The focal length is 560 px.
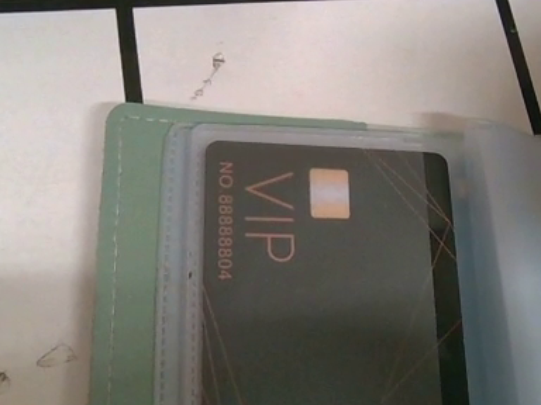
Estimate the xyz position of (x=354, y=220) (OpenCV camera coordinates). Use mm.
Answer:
(18, 4, 119)

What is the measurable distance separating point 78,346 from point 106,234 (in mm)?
24

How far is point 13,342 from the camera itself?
0.112 meters

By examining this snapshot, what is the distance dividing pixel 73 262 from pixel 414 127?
0.085 m

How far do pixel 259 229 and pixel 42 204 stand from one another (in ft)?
0.153

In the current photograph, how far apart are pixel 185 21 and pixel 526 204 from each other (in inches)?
3.60

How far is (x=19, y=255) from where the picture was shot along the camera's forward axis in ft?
0.385

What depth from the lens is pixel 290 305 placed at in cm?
11.1

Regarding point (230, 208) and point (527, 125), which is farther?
point (527, 125)

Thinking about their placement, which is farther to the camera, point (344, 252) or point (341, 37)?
point (341, 37)

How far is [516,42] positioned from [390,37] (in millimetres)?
35

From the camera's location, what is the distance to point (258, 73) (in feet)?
0.451

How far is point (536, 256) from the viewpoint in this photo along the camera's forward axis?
0.396ft

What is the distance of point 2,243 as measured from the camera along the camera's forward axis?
0.118m

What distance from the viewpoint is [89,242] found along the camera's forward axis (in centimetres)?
12.0

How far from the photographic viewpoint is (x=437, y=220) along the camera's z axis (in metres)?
0.121

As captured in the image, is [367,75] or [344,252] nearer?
[344,252]

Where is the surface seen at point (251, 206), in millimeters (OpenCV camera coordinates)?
(-4, 1, 118)

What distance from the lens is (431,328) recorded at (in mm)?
113

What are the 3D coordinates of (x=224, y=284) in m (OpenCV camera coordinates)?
(-0.009, 0.017, 0.111)

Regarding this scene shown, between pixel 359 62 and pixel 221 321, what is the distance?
7.4 centimetres
